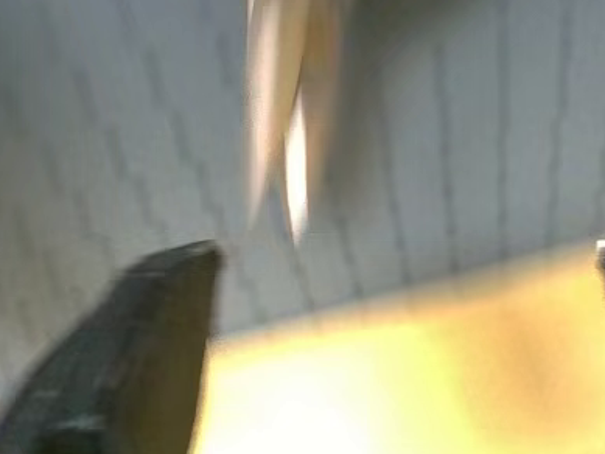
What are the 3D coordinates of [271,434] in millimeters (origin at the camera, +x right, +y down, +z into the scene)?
(-13, 91, 274)

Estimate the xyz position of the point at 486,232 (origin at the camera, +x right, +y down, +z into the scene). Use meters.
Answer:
(0.085, 0.002, 0.276)

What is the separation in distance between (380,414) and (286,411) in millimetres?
43

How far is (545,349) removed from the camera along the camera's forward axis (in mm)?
260

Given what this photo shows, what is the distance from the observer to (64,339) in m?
0.075

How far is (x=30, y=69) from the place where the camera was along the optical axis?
20.4cm

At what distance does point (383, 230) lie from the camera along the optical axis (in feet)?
0.892

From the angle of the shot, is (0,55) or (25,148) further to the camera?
(25,148)

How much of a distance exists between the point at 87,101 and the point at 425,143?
12.4 centimetres

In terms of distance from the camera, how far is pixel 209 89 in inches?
8.49

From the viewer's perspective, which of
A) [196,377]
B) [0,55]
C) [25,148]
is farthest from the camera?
[25,148]

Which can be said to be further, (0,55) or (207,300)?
(0,55)

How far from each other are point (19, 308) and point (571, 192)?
255mm

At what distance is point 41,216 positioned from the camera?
0.251m

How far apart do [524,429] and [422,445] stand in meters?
0.042

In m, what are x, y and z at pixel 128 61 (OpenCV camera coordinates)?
(-0.057, -0.055, 0.205)

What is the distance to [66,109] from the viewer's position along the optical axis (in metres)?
0.217

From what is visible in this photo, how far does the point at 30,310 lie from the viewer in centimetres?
29.3

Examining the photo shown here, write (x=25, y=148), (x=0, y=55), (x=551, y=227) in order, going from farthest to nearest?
1. (x=551, y=227)
2. (x=25, y=148)
3. (x=0, y=55)

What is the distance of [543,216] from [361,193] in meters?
0.087

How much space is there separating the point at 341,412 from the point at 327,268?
0.213ft

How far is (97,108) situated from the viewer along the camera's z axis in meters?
0.217
